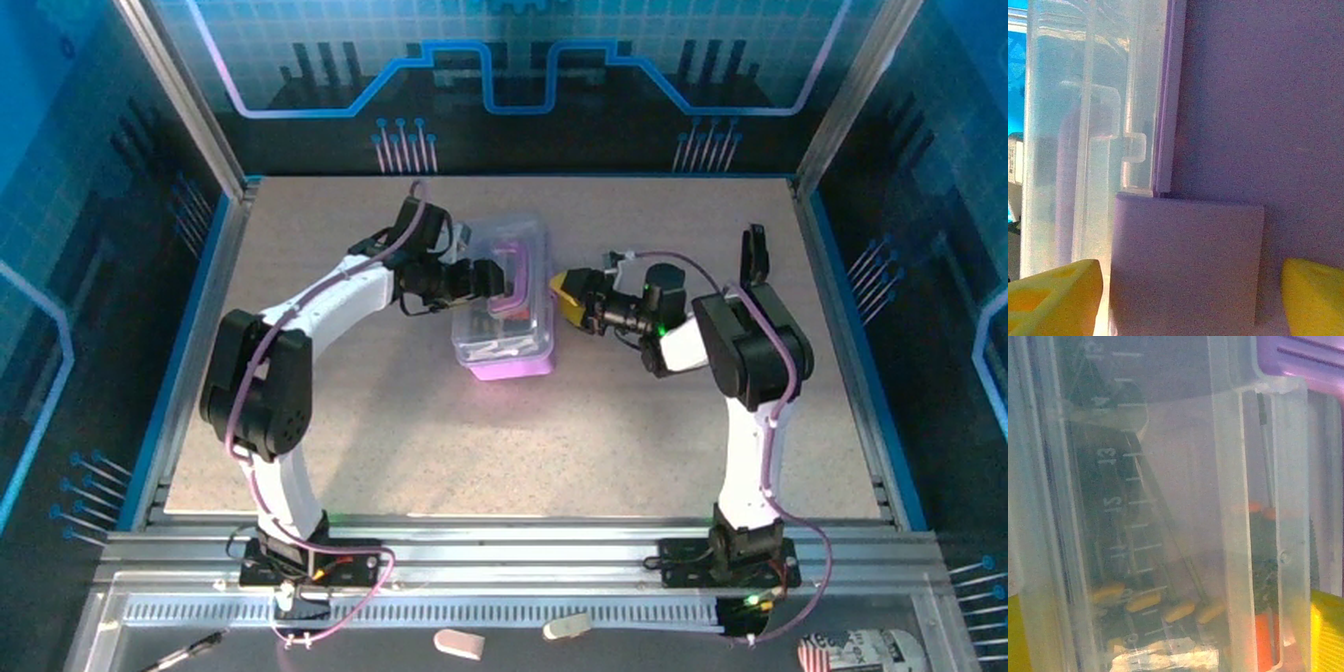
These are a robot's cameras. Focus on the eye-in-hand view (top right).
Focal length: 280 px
**the depth at the purple latch at pixel <1185, 266>? Roughly is fine. Tell me briefly.**
85 mm, roughly.

**How far does the camera sit from point <1198, 285>? Roughly is fine. Tell me briefly.**
About 84 mm from the camera.

**does point <1173, 153> exceed 40 mm in distance from the camera
Return a boolean.**
true

**How far into the scene is point <1101, 200>, counting from the camera? Roughly is fine. Tell me briefly.**
Estimated at 105 mm.

**Depth reading at point <1101, 91>? Roughly is fine. Tell me briefly.**
Somewhere near 103 mm.

